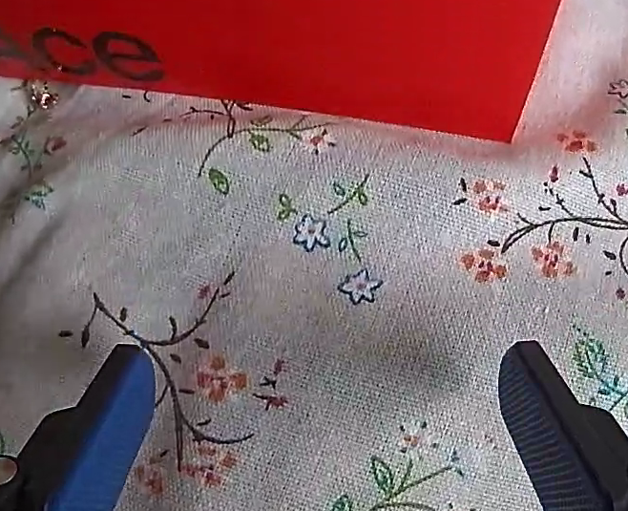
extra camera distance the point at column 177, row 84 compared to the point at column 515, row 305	0.023 meters
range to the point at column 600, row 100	0.156 meters
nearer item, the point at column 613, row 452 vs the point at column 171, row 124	the point at column 613, row 452
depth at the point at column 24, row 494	0.073 meters
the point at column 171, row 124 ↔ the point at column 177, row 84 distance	0.014 meters
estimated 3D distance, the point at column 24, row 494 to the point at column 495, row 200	0.123 meters
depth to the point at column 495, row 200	0.144 meters
